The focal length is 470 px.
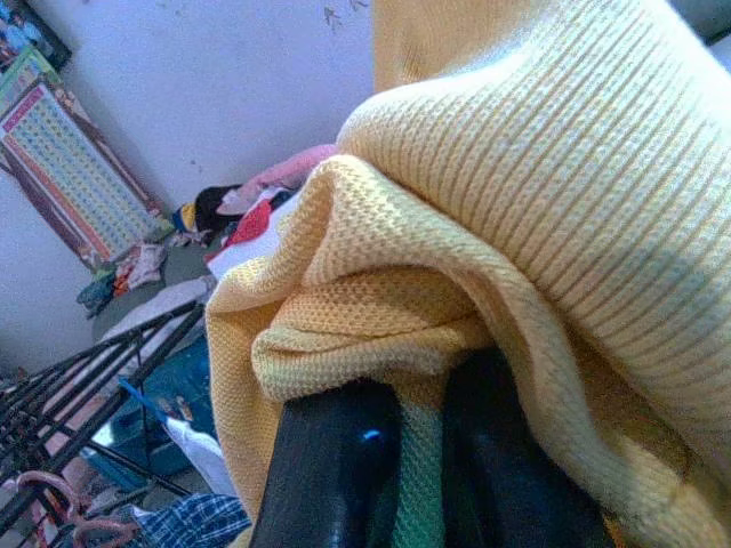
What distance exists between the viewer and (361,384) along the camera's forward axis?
0.204ft

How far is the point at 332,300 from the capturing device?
0.206ft

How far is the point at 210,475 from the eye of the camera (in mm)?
687

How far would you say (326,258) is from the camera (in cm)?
6.1

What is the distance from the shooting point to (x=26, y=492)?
0.494m

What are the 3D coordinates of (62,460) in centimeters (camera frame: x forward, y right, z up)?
(53.2, -35.5, -21.8)

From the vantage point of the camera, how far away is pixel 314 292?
65 millimetres

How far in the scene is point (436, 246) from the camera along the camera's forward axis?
0.180 feet

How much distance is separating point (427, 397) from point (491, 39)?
0.166ft

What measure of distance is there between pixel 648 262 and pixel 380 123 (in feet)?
0.121

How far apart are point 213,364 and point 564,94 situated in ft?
0.252

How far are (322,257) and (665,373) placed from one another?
0.147ft

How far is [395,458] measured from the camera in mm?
61

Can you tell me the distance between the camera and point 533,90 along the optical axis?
2.16 inches

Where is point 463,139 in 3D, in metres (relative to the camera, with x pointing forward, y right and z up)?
(0.055, 0.012, 0.016)

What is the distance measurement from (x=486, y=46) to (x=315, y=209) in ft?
0.107

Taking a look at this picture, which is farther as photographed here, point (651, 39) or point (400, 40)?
point (400, 40)

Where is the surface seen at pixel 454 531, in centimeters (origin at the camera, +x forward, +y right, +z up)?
(6.1, 1.2, -3.4)

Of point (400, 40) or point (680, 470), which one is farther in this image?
point (400, 40)

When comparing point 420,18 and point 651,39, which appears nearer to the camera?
point 651,39

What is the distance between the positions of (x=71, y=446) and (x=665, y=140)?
2.202 feet
